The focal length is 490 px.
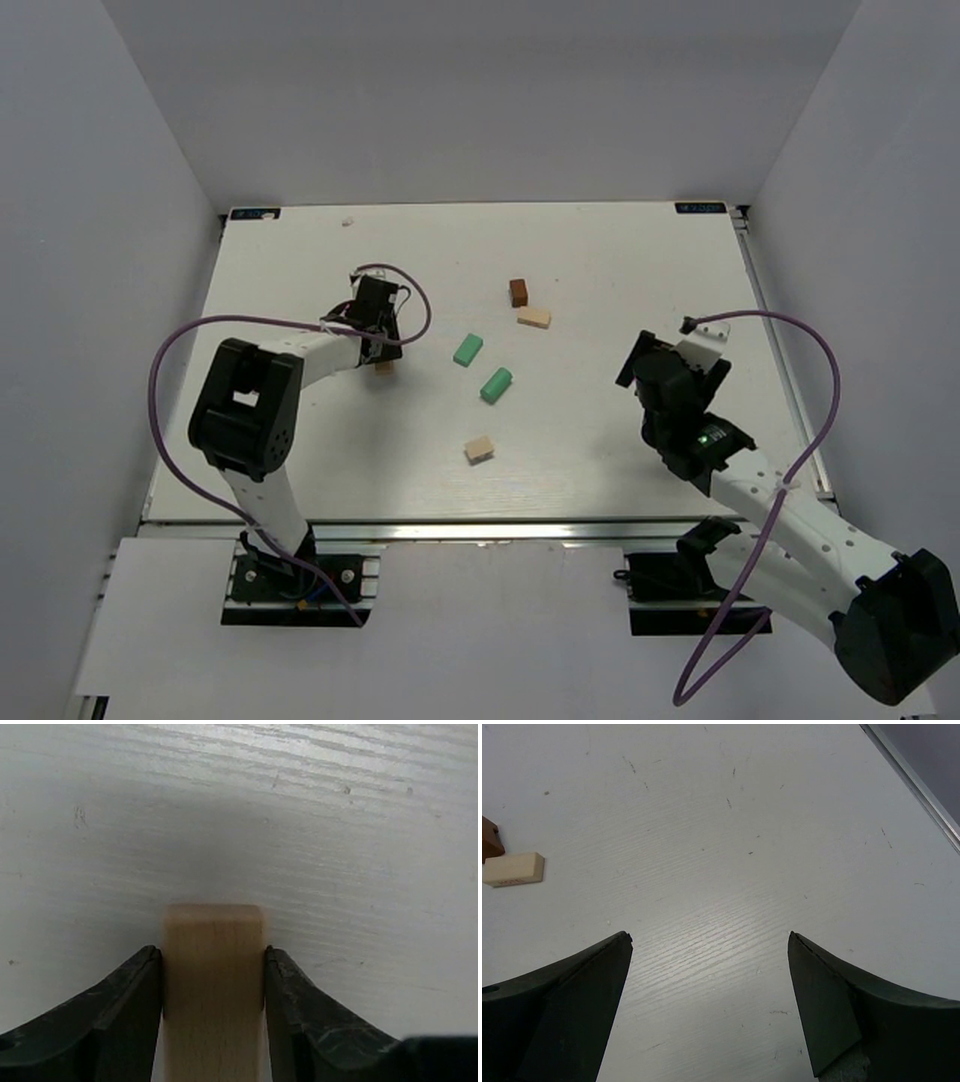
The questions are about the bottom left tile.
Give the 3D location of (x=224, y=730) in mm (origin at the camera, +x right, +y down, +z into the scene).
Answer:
(-4, -49, 138)

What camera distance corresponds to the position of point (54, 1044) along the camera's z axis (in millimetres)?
75

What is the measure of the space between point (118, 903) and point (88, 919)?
0.036 feet

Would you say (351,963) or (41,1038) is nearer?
(41,1038)

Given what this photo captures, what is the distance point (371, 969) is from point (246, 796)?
0.222ft

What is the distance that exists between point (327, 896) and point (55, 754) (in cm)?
9.1

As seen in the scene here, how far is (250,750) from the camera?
0.458ft

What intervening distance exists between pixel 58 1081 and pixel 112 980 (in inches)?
2.04

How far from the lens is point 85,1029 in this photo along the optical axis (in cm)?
8.3

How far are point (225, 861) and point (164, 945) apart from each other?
1.23 inches

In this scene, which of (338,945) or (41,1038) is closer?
(41,1038)

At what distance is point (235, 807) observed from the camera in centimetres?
14.3

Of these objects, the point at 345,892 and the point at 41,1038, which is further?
the point at 345,892

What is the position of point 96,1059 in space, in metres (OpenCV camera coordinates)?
(-0.023, 0.025, 0.077)

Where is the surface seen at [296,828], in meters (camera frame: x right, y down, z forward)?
(0.017, -0.022, 0.145)

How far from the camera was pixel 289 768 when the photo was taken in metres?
0.141

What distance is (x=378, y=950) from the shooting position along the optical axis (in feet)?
0.507

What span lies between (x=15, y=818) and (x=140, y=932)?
5.0 cm

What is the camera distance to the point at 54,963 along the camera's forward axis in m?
0.152

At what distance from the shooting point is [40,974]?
0.153 metres

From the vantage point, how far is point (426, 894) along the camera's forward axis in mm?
151
